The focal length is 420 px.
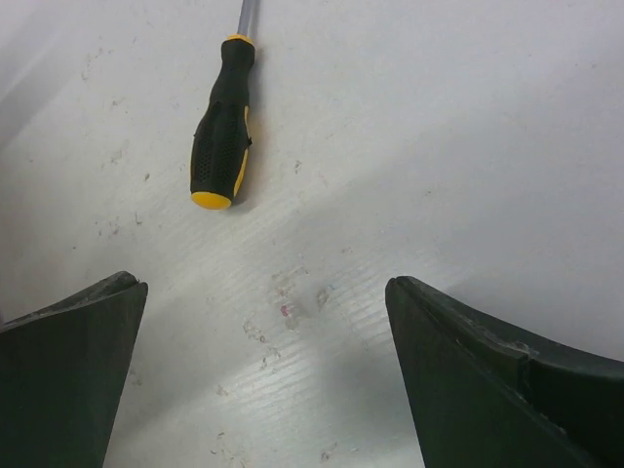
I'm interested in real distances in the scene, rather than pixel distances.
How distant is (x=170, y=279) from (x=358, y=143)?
0.125 meters

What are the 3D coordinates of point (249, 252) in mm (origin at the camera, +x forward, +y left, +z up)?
(216, 33, -9)

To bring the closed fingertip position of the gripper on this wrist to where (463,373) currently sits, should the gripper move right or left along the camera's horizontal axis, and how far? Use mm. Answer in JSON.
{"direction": "right", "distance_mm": 51}

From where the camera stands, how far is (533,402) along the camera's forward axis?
0.073 m

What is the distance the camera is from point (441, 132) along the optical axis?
0.634 feet

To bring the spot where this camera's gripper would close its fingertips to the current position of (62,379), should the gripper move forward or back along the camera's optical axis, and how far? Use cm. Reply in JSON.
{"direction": "back", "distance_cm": 5.9}

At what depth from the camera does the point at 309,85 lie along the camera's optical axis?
225mm

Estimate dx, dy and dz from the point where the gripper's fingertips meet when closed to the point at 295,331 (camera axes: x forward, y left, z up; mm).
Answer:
(49, -10, -27)

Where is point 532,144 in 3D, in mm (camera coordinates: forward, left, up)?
(178, -88, 36)

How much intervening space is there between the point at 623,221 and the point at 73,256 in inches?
11.36

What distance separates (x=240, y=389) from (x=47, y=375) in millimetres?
129

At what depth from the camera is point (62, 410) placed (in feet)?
0.291

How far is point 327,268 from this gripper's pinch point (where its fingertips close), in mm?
56

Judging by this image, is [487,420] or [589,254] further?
[589,254]

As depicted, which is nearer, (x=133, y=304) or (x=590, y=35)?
(x=133, y=304)

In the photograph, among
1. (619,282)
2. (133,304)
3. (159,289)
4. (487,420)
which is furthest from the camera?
(159,289)

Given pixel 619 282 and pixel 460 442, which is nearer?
pixel 460 442

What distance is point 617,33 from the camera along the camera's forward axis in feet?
0.579

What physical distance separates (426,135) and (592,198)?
0.223 ft

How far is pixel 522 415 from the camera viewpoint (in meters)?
0.077

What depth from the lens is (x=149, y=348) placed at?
0.226 meters

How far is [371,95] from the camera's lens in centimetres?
21.0

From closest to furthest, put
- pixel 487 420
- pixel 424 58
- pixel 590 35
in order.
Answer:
pixel 487 420 → pixel 590 35 → pixel 424 58

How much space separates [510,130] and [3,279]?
0.333 m

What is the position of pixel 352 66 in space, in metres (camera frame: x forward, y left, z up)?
(0.218, -0.020, 0.085)

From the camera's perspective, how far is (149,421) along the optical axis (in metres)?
0.216

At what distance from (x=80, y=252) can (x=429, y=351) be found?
23.5cm
